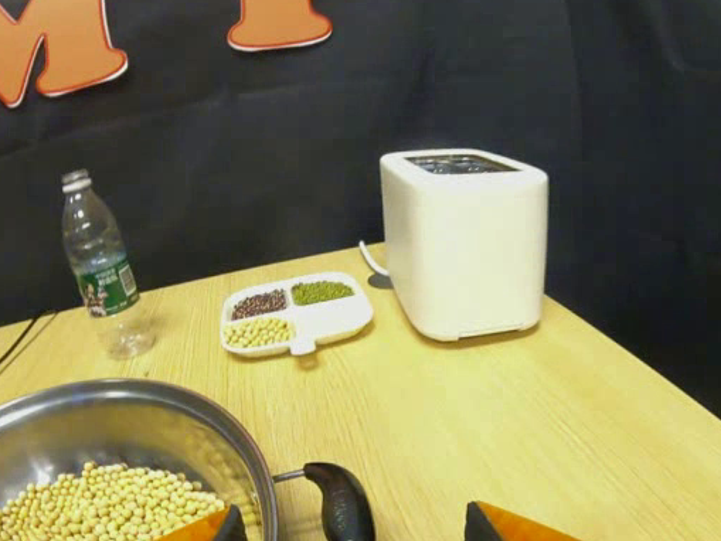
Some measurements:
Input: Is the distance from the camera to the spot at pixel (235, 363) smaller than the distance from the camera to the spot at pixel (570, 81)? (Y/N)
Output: Y.
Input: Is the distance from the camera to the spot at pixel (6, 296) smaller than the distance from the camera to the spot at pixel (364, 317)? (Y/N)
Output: N.
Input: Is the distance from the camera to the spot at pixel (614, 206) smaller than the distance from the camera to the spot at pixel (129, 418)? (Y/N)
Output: N.
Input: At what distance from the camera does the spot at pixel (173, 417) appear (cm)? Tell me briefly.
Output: Somewhere near 22.7 centimetres.
